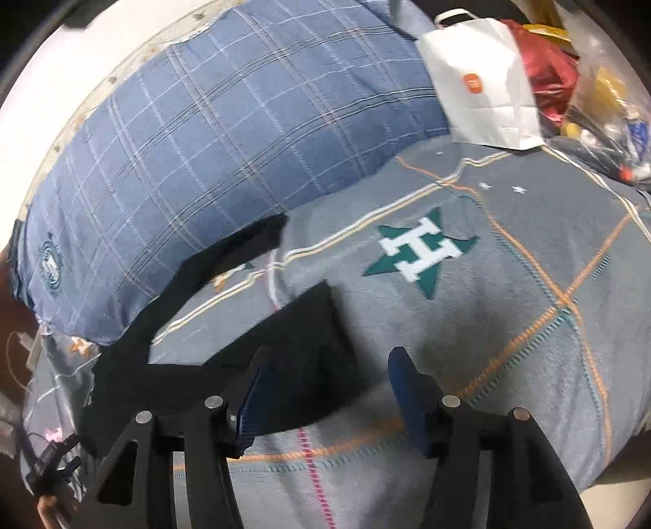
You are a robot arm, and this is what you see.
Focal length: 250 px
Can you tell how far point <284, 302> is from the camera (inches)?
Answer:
9.5 in, roughly.
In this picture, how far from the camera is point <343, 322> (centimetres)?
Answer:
About 20.3 cm from the camera.
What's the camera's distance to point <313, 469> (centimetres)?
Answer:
Approximately 13.4 cm.
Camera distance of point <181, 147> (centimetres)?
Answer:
Approximately 32.1 cm.
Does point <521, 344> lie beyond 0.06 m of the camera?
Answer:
yes
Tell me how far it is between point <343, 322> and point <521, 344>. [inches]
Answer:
I'd say 5.4 in.
